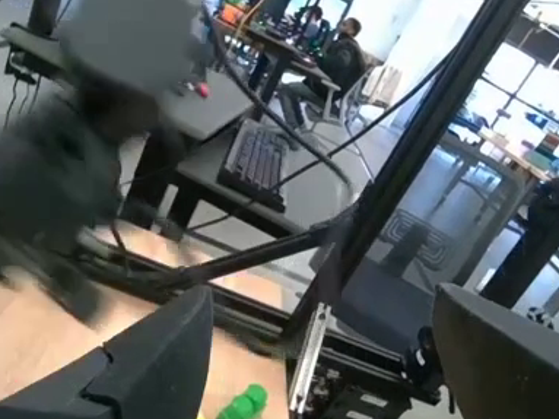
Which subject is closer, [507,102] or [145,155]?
[145,155]

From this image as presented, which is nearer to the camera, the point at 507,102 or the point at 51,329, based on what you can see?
the point at 51,329

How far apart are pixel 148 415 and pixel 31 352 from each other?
0.532 meters

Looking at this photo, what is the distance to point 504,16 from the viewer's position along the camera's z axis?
52.7 cm

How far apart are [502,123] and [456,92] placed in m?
4.677

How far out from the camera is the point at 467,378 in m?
0.089

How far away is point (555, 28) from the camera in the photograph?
447.6 centimetres

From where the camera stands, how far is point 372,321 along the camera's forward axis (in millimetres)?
1569

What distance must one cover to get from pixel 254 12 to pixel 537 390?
347.9cm

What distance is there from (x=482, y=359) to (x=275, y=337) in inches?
26.15

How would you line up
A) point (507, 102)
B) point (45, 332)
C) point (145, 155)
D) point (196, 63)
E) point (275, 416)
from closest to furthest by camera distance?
point (196, 63)
point (45, 332)
point (275, 416)
point (145, 155)
point (507, 102)

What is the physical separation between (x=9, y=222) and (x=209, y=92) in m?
1.026

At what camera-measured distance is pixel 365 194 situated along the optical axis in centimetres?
62.8

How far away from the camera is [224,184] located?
97.1 centimetres

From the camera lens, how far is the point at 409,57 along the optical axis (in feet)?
15.585

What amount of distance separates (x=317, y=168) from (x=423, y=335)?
2.119 ft

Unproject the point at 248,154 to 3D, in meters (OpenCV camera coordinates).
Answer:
(-0.071, -0.128, 1.098)

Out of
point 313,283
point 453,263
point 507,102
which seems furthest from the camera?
point 507,102

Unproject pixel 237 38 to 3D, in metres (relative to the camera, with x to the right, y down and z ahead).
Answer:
(-0.299, -1.205, 3.353)

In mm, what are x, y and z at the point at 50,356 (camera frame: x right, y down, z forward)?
(-257, 165, 522)

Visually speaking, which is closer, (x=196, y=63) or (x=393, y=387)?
(x=196, y=63)

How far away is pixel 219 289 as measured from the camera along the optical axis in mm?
751

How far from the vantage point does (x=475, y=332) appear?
3.38 inches
